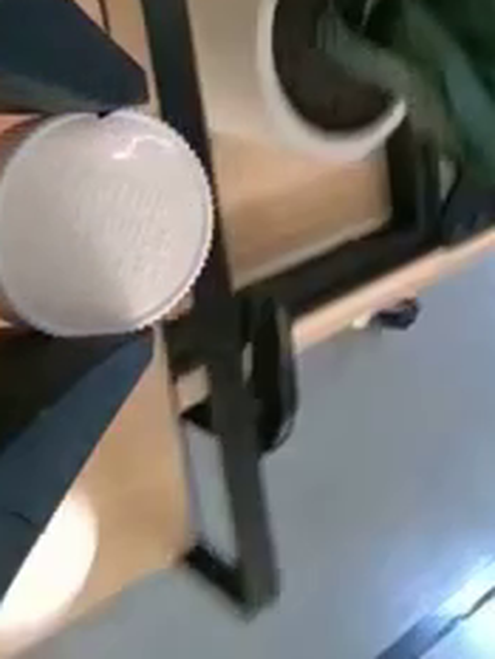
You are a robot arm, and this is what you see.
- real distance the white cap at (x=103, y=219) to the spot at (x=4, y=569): 4.0 centimeters
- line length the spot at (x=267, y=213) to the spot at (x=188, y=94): 25.1 centimeters
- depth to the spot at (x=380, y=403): 185.5 centimeters
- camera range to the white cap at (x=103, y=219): 10.2 centimeters
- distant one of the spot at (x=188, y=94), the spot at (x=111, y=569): The spot at (x=111, y=569)
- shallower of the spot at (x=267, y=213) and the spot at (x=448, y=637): The spot at (x=267, y=213)
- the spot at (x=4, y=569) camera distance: 7.6 centimeters
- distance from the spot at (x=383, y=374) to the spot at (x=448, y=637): 68.9 centimeters
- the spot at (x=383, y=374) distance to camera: 183.4 centimeters
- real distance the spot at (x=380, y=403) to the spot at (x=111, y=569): 162.7 centimeters
